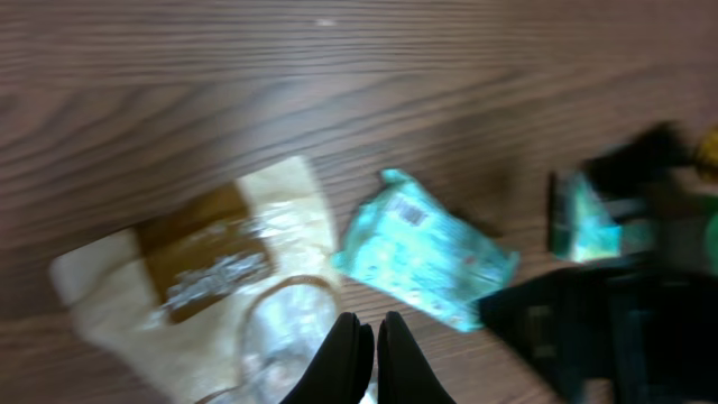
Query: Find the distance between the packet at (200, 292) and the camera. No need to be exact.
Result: 8 inches.
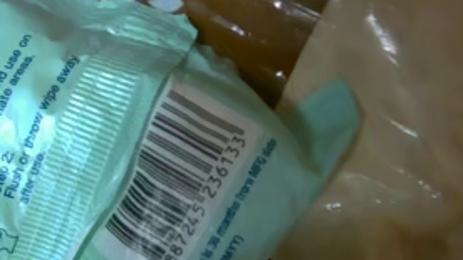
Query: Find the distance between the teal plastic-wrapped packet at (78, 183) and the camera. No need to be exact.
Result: 3 inches.
